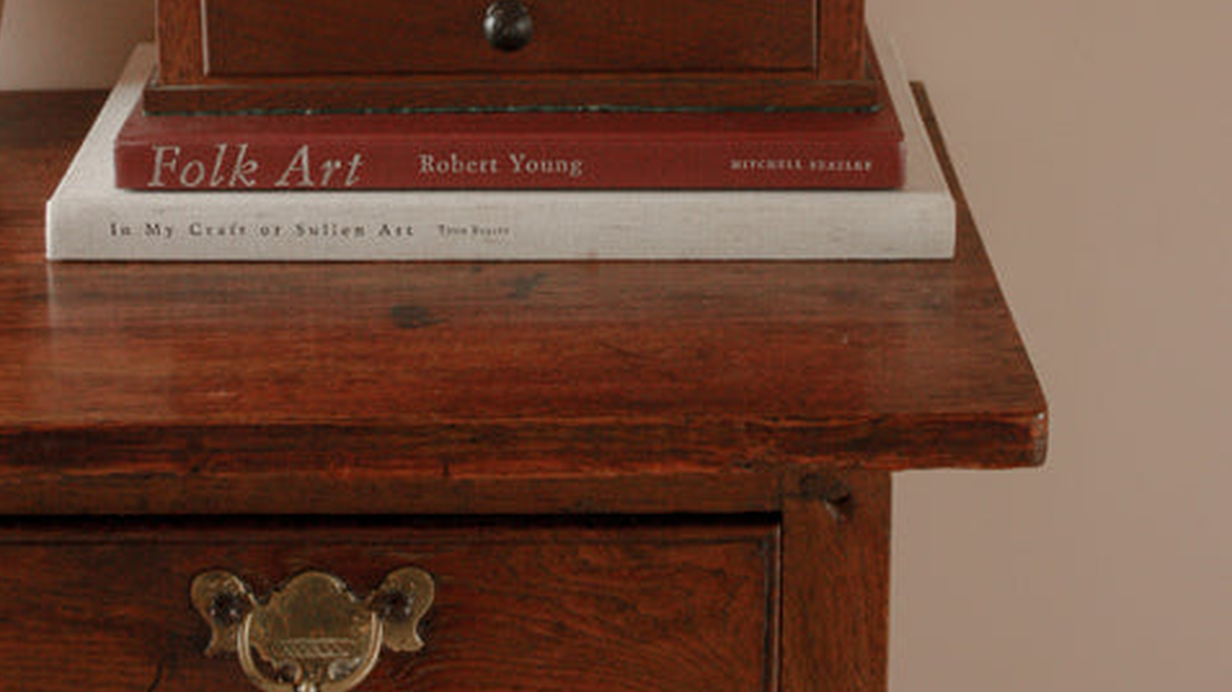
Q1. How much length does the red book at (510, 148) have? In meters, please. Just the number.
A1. 0.28

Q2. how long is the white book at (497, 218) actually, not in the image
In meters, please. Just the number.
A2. 0.33

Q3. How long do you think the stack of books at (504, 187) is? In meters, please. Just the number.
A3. 0.32

